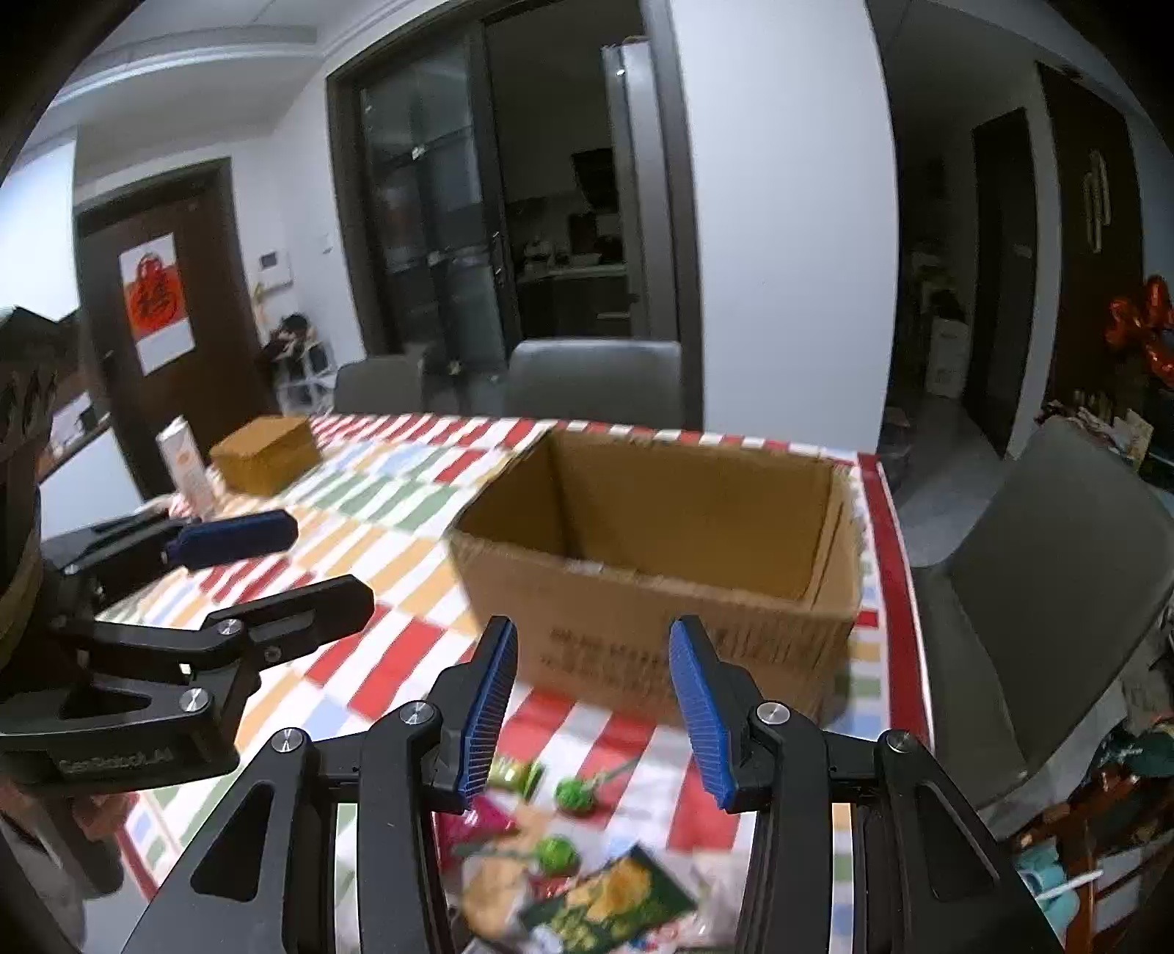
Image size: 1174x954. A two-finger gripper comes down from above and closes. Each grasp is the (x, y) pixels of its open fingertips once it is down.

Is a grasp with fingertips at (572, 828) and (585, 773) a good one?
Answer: Yes

